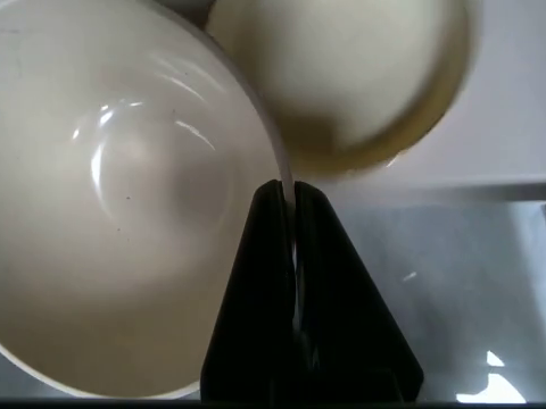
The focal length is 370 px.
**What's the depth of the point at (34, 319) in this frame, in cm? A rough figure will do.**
The point at (34, 319) sits about 17cm away.

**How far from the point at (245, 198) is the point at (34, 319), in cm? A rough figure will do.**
Estimated: 12cm.

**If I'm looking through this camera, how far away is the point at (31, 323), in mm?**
About 171mm.

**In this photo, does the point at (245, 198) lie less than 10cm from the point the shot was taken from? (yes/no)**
no

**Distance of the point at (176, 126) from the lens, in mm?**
Around 187mm.

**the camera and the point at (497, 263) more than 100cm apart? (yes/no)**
no

